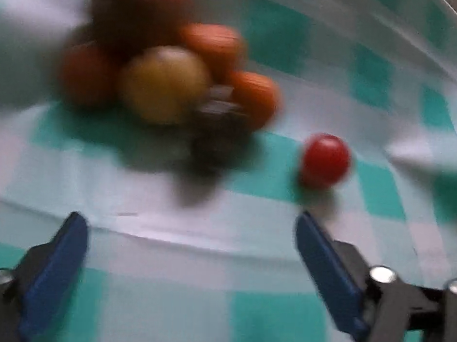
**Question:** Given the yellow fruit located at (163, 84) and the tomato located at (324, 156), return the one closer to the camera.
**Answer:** The yellow fruit

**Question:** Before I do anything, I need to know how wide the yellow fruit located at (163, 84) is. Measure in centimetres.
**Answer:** About 4.0 cm

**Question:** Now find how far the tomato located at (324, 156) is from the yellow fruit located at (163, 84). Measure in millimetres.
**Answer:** About 105 mm

